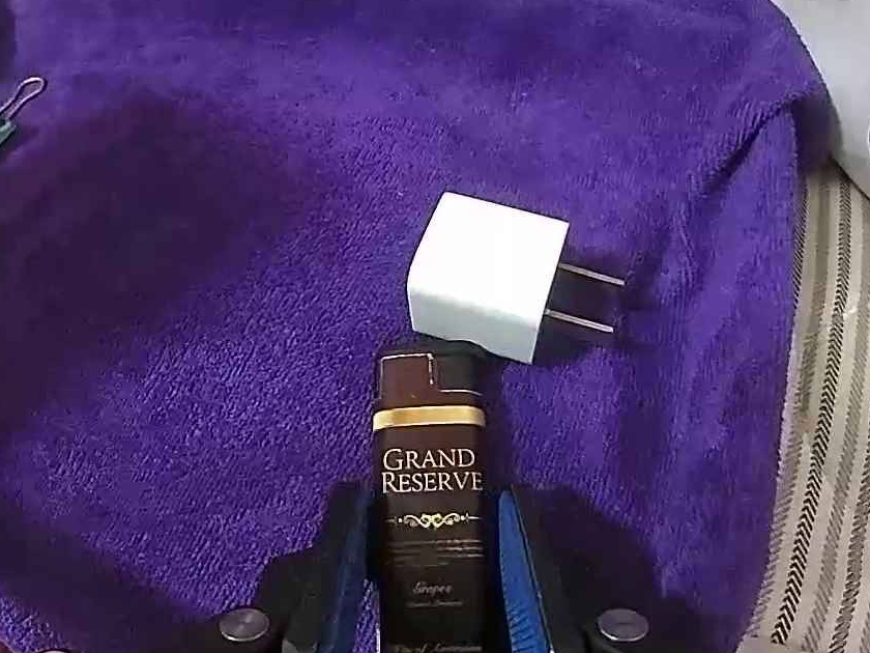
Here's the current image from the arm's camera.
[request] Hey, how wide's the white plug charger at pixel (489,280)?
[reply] My estimate is 3.1 cm.
